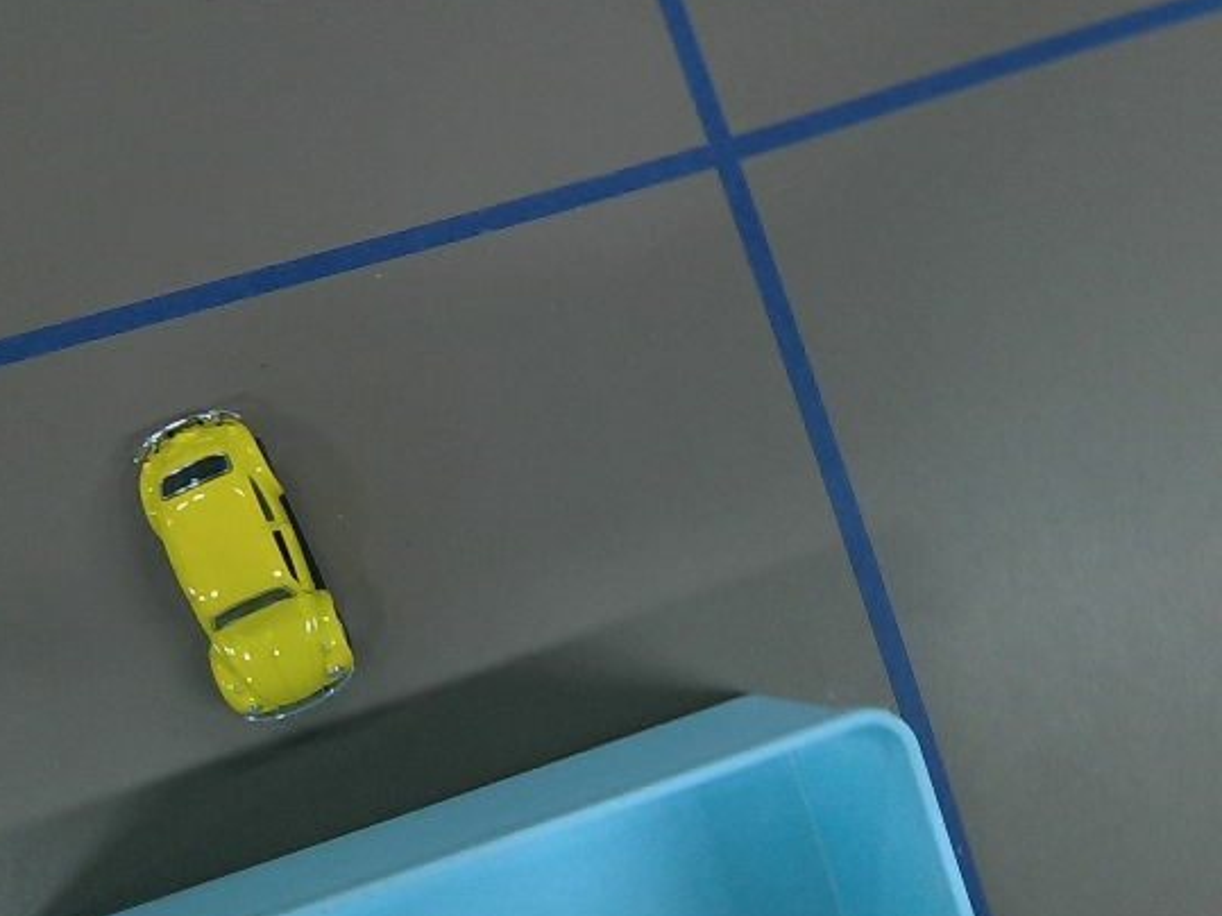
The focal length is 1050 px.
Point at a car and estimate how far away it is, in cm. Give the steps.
Pixel: (216, 509)
Endpoints: (181, 418), (302, 709)
Apparent size = √((302 - 181)² + (709 - 418)²) = 315 px
Actual size ≈ 11.9 cm
Depth = focal length × actual size / apparent size = 1050 × 11.9 / 315 = 39.7 cm
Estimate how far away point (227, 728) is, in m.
0.396
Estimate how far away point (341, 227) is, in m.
0.414
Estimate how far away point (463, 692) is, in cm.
40.2
